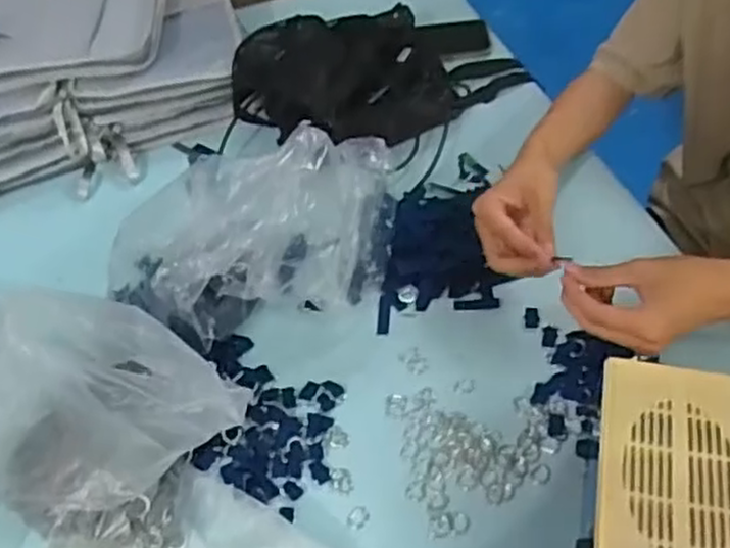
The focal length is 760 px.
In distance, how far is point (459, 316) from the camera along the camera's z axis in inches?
30.44

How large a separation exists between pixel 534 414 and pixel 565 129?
12.52 inches

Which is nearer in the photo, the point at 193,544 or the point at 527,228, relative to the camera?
the point at 193,544

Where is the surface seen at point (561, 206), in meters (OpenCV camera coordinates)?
(0.222, -0.076, 0.859)

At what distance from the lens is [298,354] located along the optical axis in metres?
0.77

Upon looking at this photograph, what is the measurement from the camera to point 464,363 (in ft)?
2.42

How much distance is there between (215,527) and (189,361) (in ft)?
0.51

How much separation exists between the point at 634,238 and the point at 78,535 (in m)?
0.61

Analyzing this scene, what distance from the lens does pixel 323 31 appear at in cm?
93.4

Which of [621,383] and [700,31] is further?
[700,31]

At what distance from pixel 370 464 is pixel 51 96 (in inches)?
23.03

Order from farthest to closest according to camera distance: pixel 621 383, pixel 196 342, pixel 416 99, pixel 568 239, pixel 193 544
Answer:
pixel 416 99 > pixel 568 239 > pixel 196 342 > pixel 193 544 > pixel 621 383

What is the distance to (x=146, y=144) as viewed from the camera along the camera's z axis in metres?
0.97

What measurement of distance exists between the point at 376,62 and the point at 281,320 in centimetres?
35.7

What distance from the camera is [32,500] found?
633mm

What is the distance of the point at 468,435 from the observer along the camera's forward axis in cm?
68.8

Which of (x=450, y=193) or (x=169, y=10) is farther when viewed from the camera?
(x=169, y=10)

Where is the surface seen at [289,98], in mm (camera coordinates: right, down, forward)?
(-96, -222, 954)

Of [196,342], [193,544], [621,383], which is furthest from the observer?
[196,342]

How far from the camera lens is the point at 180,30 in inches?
38.37

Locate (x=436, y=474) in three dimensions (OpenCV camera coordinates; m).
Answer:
(0.063, 0.177, 0.672)

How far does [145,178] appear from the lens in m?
0.95

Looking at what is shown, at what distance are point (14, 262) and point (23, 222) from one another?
6.4 cm
